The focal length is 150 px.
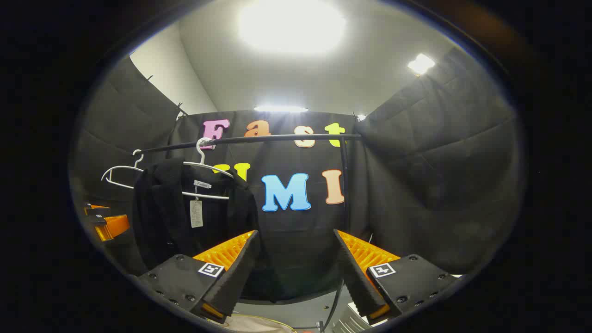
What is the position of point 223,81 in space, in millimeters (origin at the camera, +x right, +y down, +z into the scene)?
(-1279, -1755, 1901)

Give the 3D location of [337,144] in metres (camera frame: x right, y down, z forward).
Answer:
(0.350, -0.257, 1.227)

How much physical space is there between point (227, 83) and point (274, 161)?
2.140 metres

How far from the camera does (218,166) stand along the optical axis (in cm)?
103.7

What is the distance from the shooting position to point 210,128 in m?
1.145

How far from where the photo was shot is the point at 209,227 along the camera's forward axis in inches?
14.63

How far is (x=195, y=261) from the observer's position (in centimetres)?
6.3

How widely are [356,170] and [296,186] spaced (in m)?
0.494

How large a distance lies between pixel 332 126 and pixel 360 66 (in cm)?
176.3

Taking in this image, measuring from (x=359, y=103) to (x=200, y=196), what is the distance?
328.4 centimetres

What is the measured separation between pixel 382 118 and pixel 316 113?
697mm

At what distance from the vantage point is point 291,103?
106.45 inches

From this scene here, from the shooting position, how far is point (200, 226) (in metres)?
0.344

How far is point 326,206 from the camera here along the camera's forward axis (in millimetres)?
1027

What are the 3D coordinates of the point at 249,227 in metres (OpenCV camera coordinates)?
(-0.143, 0.199, 0.405)

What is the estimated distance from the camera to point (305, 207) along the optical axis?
1.009m

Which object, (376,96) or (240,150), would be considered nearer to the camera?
(240,150)

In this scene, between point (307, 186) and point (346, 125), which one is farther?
point (346, 125)

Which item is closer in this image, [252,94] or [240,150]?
[240,150]

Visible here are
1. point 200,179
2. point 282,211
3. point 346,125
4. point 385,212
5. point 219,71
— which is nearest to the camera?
point 200,179

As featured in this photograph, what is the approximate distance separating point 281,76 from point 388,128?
2090 mm

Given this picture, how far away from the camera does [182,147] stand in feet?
1.336

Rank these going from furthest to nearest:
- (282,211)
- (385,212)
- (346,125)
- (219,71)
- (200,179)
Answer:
(219,71), (346,125), (282,211), (385,212), (200,179)
